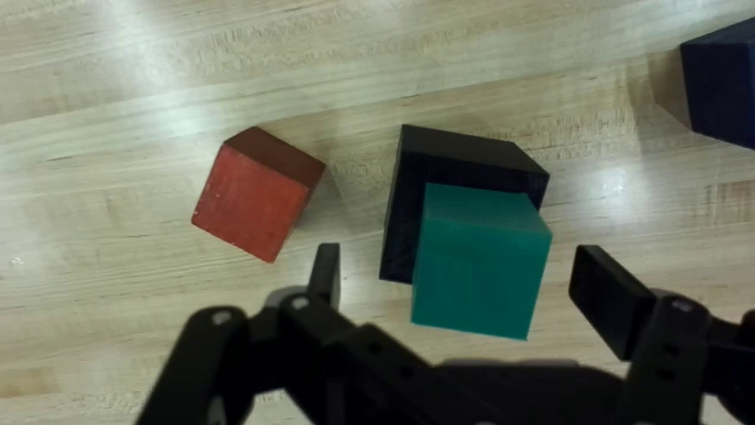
Suppose a toy car drives from the larger black cube at column 719, row 54 straight to the photo's left side. Does it have to cross the middle of the photo? Yes
To touch the green cube at column 486, row 236, would the camera have to travel farther than the red cube at column 263, row 179 is from it? No
Should I advise someone starting from the red cube at column 263, row 179 to search to the right in the image for the larger black cube at column 719, row 54? Yes
If the photo is cropped starting at the upper edge, would the larger black cube at column 719, row 54 be removed before the green cube at column 486, row 236? Yes
If the image is revealed gradually from the bottom up, which of the larger black cube at column 719, row 54 or the green cube at column 486, row 236 appears last? The larger black cube
Dragging a cursor across the photo from the right edge to the left edge, which would it pass first, the green cube at column 486, row 236 or the red cube at column 263, row 179? The green cube
